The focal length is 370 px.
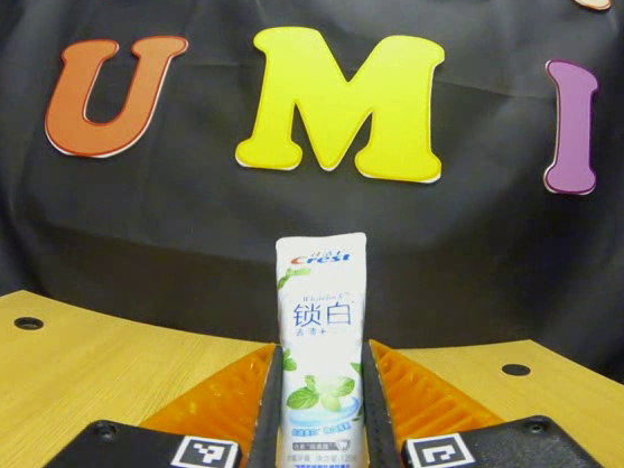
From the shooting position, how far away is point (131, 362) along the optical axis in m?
0.41

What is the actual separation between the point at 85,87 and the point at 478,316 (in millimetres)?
883

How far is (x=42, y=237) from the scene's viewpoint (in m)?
0.54

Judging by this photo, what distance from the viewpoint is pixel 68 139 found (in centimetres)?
52.5

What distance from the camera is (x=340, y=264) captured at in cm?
13.9

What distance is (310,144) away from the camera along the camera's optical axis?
0.55 metres

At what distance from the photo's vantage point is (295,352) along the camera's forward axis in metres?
0.13

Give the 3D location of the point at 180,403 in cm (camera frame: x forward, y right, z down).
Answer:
(9.4, -4.0, 6.0)

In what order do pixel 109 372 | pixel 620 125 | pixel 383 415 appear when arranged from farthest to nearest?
1. pixel 620 125
2. pixel 109 372
3. pixel 383 415

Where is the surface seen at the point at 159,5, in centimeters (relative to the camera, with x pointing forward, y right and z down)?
(51.9, -30.9, -49.9)

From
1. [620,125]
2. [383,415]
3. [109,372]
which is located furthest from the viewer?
[620,125]

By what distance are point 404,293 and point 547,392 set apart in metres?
0.31

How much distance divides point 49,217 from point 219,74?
43.1cm

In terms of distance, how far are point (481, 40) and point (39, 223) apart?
927 millimetres

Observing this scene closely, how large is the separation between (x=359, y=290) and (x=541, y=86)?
66.3 cm

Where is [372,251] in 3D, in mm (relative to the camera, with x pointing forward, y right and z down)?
(570, 97, 33)

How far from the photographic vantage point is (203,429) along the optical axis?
0.08 meters

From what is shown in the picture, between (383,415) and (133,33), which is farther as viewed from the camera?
(133,33)

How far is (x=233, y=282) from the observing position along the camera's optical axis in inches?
22.45

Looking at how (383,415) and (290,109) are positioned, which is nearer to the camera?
(383,415)

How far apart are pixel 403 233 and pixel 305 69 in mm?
349

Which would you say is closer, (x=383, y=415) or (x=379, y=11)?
(x=383, y=415)

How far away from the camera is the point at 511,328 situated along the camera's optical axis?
59.9 centimetres
